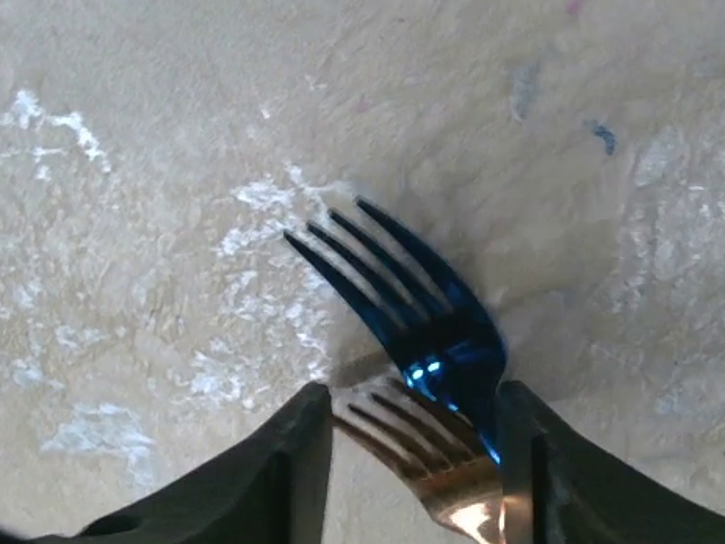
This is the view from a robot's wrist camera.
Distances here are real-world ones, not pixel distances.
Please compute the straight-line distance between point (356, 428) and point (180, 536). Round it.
4 inches.

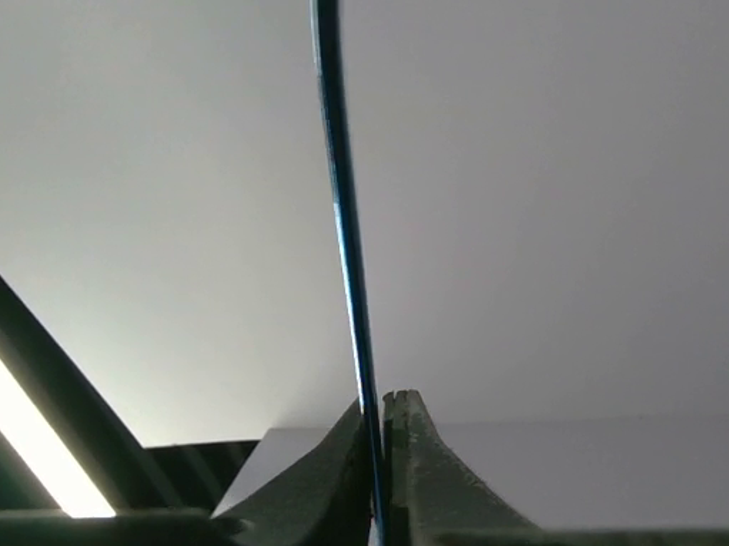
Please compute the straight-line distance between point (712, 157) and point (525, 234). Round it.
6 inches.

